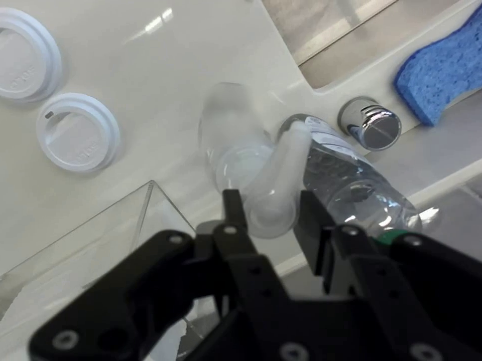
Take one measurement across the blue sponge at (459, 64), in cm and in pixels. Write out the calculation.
Physical size ≈ 6.3 cm
Edge pixels: (441, 40), (477, 88)
Apparent size = sqrt((477 - 441)^2 + (88 - 40)^2) = 60 px
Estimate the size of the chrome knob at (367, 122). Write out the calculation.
Physical size ≈ 6.5 cm
Edge pixels: (343, 106), (395, 141)
Apparent size = sqrt((395 - 343)^2 + (141 - 106)^2) = 63 px
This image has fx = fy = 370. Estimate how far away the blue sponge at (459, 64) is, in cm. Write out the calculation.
Depth = focal length * physical size / apparent size = 370 * 6.3 / 60 = 38.9 cm
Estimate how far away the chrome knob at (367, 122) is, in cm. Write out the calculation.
Depth = focal length * physical size / apparent size = 370 * 6.5 / 63 = 38.2 cm
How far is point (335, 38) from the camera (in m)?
0.483
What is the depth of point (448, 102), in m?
0.376
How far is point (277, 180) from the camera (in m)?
0.163
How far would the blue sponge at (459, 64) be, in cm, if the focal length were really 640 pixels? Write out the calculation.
Depth = focal length * physical size / apparent size = 640 * 6.3 / 60 = 67.2 cm
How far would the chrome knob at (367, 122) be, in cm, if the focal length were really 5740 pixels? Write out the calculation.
Depth = focal length * physical size / apparent size = 5740 * 6.5 / 63 = 592.2 cm
